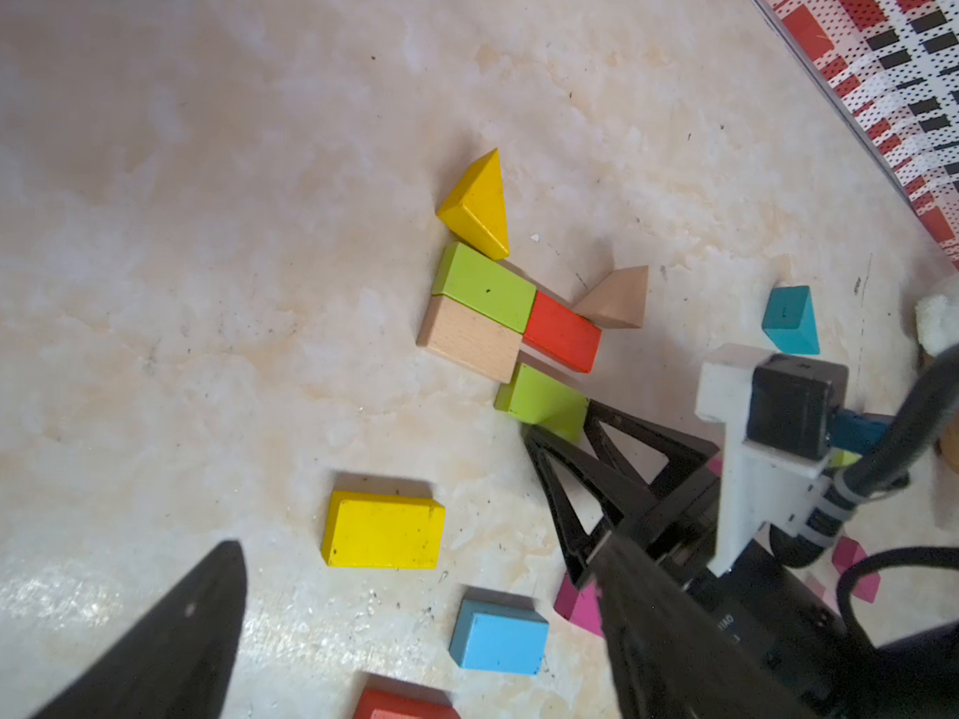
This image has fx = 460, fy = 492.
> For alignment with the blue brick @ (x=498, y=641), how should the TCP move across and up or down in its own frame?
right: 4.3 cm, down: 18.7 cm
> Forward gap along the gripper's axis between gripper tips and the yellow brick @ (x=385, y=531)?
9.6 cm
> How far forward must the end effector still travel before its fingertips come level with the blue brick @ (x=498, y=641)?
8.9 cm
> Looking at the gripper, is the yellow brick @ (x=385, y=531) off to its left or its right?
left
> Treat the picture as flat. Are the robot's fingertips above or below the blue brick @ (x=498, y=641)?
above
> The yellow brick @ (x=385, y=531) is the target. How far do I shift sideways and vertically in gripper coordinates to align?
left: 1.8 cm, down: 11.0 cm
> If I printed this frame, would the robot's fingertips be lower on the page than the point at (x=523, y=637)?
no
